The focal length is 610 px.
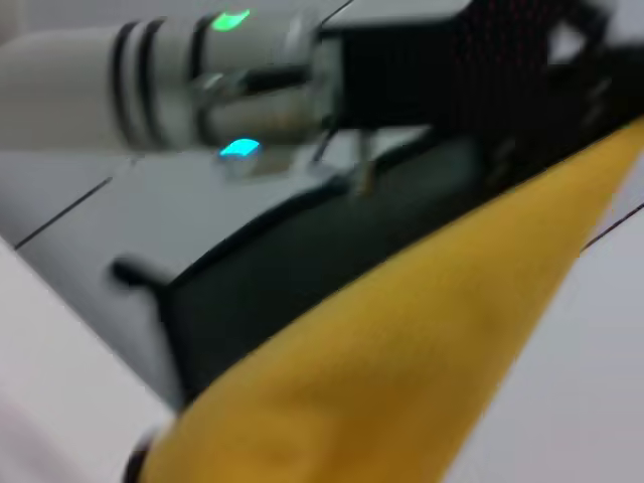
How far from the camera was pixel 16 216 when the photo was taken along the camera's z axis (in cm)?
64.2

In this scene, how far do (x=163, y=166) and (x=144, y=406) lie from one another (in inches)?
10.20

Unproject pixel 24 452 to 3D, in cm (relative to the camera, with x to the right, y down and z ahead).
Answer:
(-22.5, 15.5, 45.6)

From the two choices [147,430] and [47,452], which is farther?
[147,430]

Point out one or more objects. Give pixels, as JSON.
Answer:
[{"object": "towel", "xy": [403, 343]}]

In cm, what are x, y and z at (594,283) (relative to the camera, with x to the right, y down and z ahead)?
(30.8, 4.6, 71.3)

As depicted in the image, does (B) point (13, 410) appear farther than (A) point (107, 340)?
No

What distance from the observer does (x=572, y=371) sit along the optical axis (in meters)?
0.645

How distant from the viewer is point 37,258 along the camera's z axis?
66.2cm

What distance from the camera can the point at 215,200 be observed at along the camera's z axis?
672 mm

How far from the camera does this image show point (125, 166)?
64.6cm

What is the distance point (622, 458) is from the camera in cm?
55.2

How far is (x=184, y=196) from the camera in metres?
0.666

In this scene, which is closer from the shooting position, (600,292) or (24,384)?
(24,384)

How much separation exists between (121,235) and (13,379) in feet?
0.694

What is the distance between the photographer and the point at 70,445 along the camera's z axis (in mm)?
512

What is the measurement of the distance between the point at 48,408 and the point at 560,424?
0.475 m

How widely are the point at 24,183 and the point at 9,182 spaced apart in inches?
0.56
